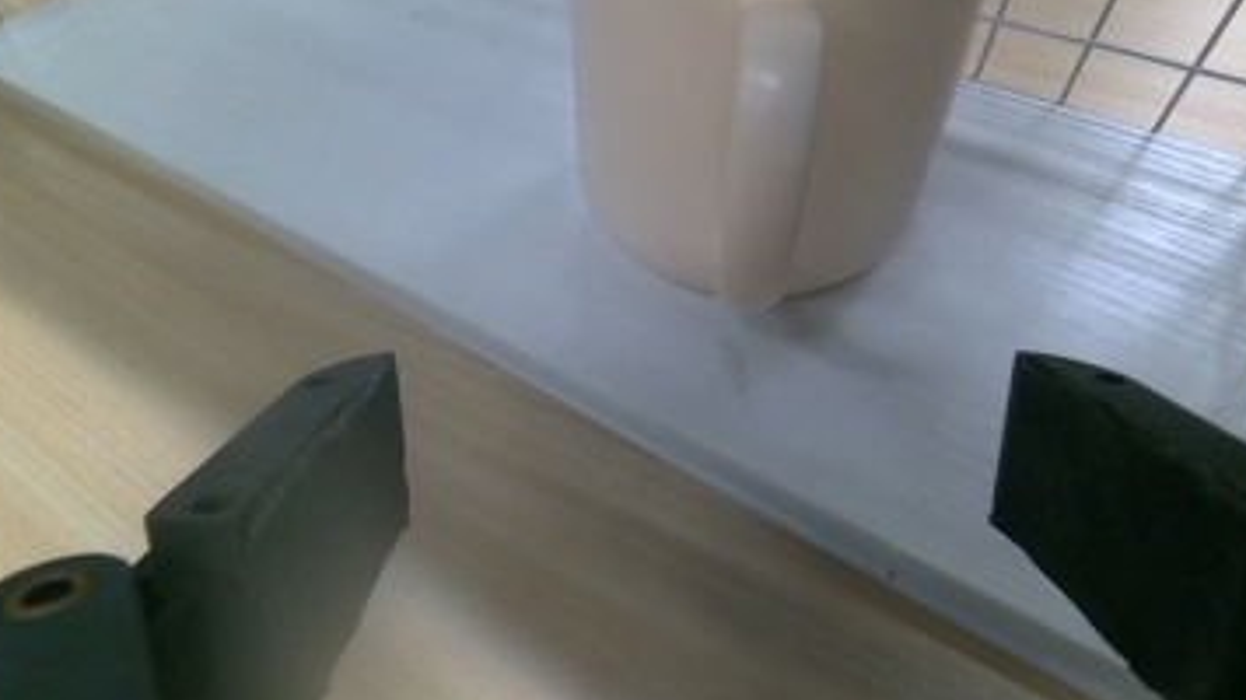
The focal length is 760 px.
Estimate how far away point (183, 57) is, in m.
0.256
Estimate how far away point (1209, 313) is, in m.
0.171
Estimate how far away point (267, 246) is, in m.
0.219
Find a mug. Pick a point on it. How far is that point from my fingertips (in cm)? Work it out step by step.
Where the fingertips would meet: pixel (692, 390), depth ≈ 11.2 cm
Mug: pixel (680, 106), depth ≈ 14.1 cm
Ahead = object depth - fingertip depth = 14.1 - 11.2 = 2.9 cm
Right of the fingertips ≈ 0.0 cm
Down from the fingertips ≈ -5.1 cm
Distance = √(ahead² + right² + down²) = √(2.9² + 0.0² + (-5.1)²) = 5.9 cm
